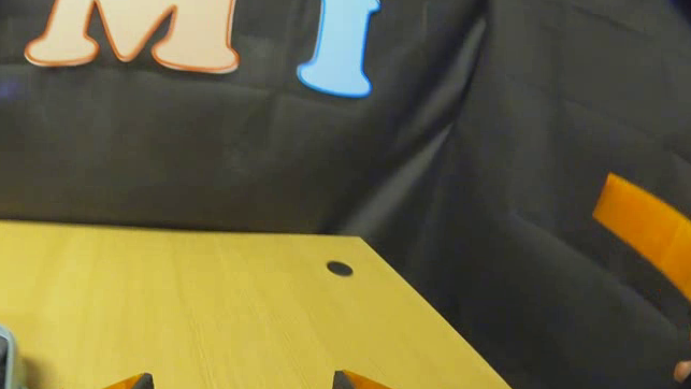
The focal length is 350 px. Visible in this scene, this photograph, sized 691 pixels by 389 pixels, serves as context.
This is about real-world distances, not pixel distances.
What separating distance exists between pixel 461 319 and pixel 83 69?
3.430ft

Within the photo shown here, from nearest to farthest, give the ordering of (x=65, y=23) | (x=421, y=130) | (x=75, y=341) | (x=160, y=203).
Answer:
(x=75, y=341) → (x=65, y=23) → (x=160, y=203) → (x=421, y=130)

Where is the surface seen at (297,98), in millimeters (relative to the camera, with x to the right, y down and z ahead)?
(-80, -203, 614)

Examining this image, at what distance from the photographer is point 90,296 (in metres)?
0.335

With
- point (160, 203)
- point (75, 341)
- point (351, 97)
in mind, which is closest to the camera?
point (75, 341)

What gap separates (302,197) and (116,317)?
1.528 ft

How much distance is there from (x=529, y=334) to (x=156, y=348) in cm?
79.9

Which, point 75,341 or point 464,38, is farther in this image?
point 464,38

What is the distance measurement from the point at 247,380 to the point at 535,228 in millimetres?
709

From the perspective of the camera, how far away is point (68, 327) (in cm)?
27.0

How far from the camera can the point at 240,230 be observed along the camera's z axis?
2.196 feet

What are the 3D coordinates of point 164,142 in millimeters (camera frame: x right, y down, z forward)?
(-292, -107, 510)

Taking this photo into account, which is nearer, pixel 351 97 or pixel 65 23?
pixel 65 23

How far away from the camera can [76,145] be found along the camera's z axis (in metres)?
0.423

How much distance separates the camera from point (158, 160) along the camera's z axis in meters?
0.516

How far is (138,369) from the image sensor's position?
0.265 m

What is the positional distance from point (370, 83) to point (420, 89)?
0.520 ft

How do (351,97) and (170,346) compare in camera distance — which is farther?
(351,97)

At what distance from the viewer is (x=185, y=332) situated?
345mm

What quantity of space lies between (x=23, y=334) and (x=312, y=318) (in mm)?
386

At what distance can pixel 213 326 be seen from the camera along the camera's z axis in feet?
1.227

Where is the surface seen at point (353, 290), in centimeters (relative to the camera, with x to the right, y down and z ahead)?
(1.8, 18.3, 56.5)

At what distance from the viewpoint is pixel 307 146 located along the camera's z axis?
2.203 feet
